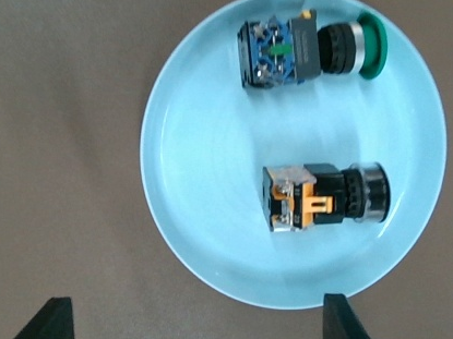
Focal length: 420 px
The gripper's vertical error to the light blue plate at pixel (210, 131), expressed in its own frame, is 6.2 cm up.
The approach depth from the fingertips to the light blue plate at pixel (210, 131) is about 9.0 cm.
